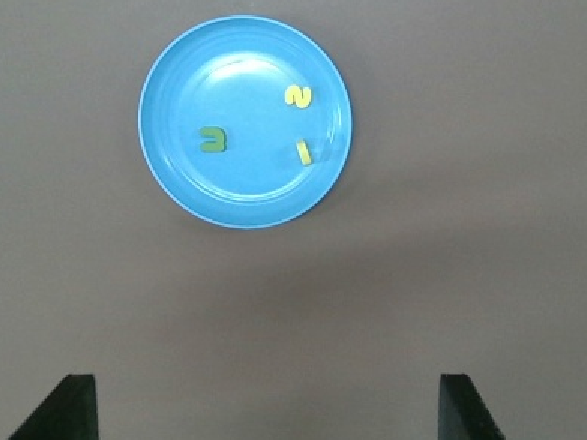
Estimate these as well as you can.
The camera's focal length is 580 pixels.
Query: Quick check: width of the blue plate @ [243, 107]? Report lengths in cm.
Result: 19.7 centimeters
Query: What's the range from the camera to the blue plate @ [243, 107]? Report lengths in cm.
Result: 55.2 centimeters
